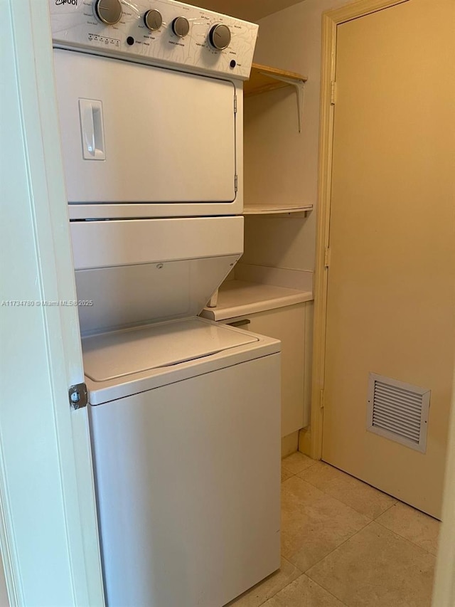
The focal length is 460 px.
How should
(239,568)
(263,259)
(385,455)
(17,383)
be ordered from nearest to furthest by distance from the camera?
(17,383)
(239,568)
(385,455)
(263,259)

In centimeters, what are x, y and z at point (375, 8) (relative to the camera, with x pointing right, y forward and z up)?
(60, 186, 121)

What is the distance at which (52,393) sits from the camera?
2.94ft

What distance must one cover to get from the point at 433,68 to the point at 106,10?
1.24 m

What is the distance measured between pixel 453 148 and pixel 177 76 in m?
1.07

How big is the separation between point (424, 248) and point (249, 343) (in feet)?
2.86

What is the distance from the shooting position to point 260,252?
8.57ft

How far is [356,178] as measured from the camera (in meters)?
2.07

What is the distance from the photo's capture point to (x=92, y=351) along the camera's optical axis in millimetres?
1516

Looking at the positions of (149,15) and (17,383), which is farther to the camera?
(149,15)

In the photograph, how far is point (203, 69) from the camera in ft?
4.74

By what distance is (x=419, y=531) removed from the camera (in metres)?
1.94

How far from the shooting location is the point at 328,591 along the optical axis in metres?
1.65

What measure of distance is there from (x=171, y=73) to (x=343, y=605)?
73.4 inches

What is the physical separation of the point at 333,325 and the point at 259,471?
3.12ft

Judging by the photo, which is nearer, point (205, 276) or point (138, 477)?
point (138, 477)

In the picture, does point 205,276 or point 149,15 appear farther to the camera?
point 205,276

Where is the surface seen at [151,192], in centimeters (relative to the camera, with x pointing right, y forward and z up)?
(-24, 142, 34)

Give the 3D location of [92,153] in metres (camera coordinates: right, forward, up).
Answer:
(-0.38, 1.28, 0.42)

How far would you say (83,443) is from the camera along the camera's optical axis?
3.19 ft

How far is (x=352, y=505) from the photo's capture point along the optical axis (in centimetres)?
212

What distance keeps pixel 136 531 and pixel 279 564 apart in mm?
705

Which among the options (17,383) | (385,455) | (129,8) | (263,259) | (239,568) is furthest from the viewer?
(263,259)
